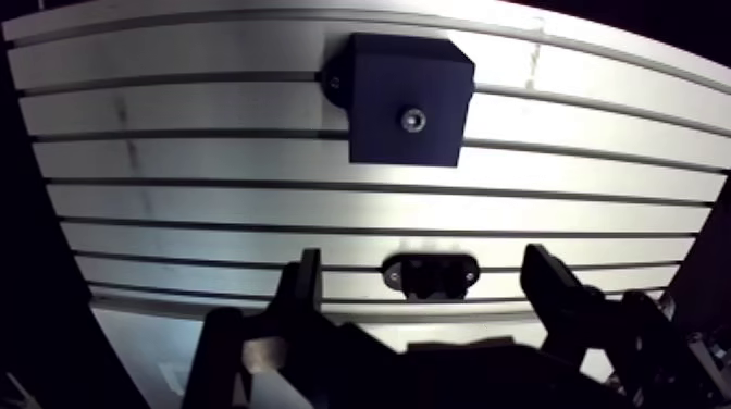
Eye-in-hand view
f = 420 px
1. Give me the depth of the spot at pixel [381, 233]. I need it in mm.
roughly 405mm
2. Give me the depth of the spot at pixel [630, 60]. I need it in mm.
roughly 299mm
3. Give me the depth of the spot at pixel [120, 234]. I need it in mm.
roughly 398mm
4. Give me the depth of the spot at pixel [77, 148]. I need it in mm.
roughly 336mm
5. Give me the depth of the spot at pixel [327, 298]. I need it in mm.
roughly 460mm
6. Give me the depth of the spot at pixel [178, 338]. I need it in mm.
roughly 479mm
